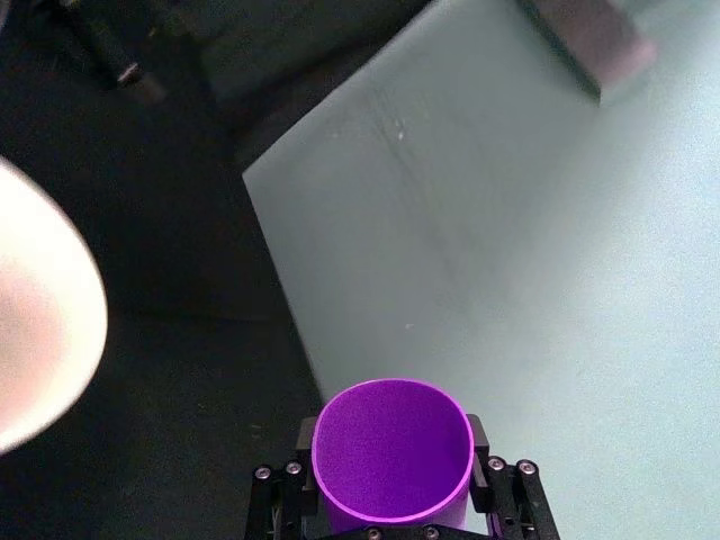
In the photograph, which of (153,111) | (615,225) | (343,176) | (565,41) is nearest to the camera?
(153,111)

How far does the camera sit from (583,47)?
0.673m

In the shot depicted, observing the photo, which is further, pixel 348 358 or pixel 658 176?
pixel 348 358

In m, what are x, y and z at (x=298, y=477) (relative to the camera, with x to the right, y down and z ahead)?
(-0.019, 0.064, 0.136)

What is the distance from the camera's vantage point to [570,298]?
64.7cm

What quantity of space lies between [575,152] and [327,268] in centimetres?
45.4

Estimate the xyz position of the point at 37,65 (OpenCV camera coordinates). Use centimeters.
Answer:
(-25.4, -16.2, 34.8)

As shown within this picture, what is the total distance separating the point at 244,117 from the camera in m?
0.810

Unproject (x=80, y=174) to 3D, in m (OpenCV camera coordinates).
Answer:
(-0.210, -0.072, 0.331)

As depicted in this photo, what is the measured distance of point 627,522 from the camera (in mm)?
577

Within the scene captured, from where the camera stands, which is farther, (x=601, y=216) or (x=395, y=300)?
(x=395, y=300)

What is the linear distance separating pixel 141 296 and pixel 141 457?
0.373ft

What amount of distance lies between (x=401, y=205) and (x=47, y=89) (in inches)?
21.32

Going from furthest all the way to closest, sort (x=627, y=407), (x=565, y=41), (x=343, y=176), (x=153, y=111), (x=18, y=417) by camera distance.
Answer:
(x=343, y=176) → (x=565, y=41) → (x=627, y=407) → (x=153, y=111) → (x=18, y=417)

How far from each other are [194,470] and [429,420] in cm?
20.6

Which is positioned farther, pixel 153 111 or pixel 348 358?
pixel 348 358

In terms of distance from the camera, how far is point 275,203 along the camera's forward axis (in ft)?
2.958

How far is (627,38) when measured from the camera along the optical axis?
0.650 meters

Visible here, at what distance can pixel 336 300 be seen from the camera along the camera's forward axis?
80.4 cm

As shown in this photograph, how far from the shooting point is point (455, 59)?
0.789 meters

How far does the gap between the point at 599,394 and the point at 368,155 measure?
0.544m

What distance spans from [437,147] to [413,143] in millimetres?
46

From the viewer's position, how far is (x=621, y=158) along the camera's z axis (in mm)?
654
